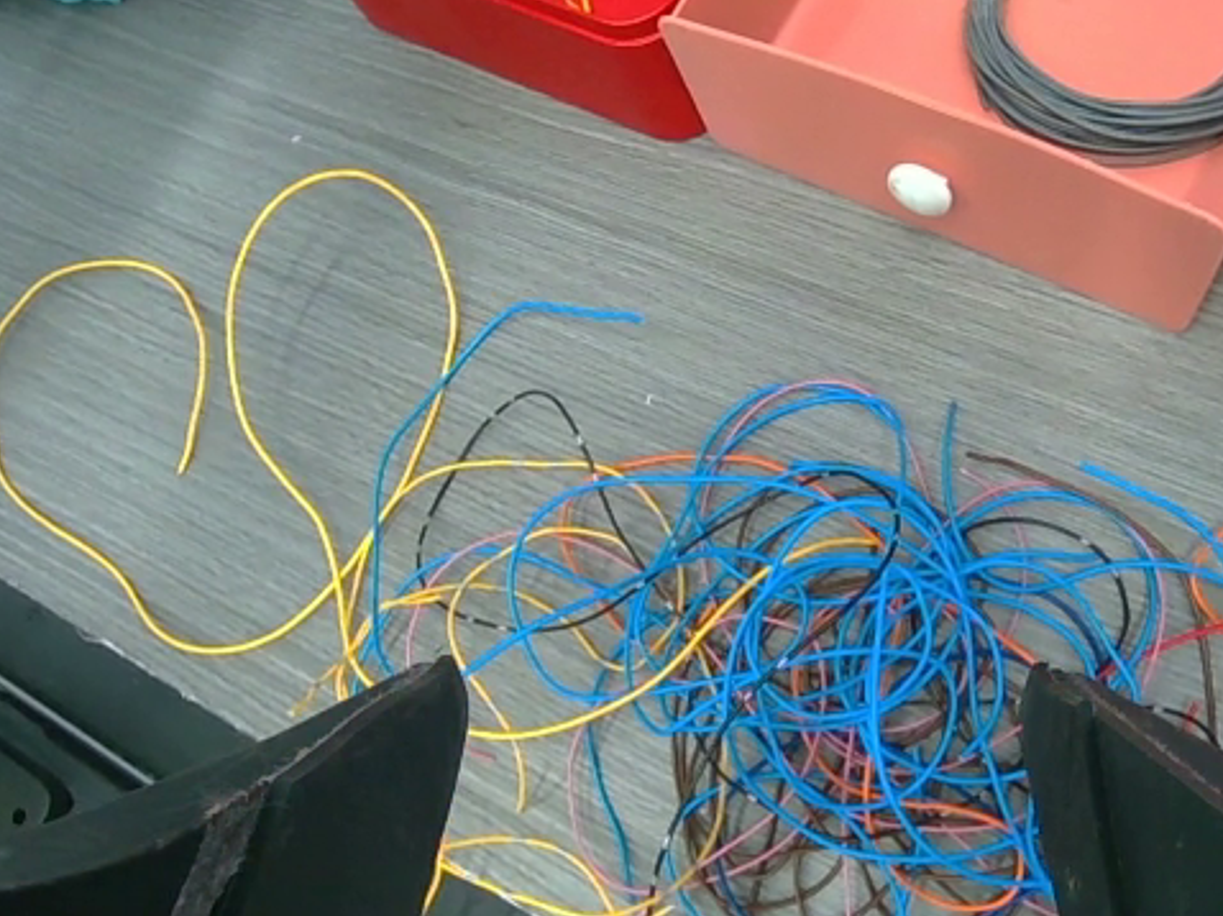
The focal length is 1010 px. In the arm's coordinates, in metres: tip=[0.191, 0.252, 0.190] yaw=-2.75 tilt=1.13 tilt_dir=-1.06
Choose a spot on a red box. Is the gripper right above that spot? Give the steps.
Red box: pixel (497, 16)
Going straight down, the gripper lands at: (876, 759)
Offset right in the image ≈ -0.123 m
Offset up in the image ≈ 0.255 m
Image right, in the arm's axes = (cos(yaw), sin(yaw)) = (cos(-2.75), sin(-2.75)) = (-0.924, -0.382)
Image up, in the arm's axes = (-sin(yaw), cos(yaw)) = (0.382, -0.924)
Move = offset right × image right + offset up × image up = -0.123 × (-0.924, -0.382) + 0.255 × (0.382, -0.924) = (0.211, -0.189) m
Goal = tip + move = (0.191, 0.252) + (0.211, -0.189) = (0.402, 0.063) m
Length of the move = √(0.211² + (-0.189)²) = 0.283 m
Lined up (within 0.02 m)? 0.283 ≥ 0.02, so no
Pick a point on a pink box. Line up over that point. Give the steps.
Pink box: pixel (827, 72)
Going straight down, the gripper lands at: (876, 759)
Offset right in the image ≈ -0.002 m
Offset up in the image ≈ 0.191 m
Image right, in the arm's axes = (cos(yaw), sin(yaw)) = (cos(-2.75), sin(-2.75)) = (-0.924, -0.382)
Image up, in the arm's axes = (-sin(yaw), cos(yaw)) = (0.382, -0.924)
Move = offset right × image right + offset up × image up = -0.002 × (-0.924, -0.382) + 0.191 × (0.382, -0.924) = (0.075, -0.176) m
Goal = tip + move = (0.191, 0.252) + (0.075, -0.176) = (0.266, 0.076) m
Length of the move = √(0.075² + (-0.176)²) = 0.191 m
Lined up before the move (within 0.02 m)? 0.191 ≥ 0.02, so no
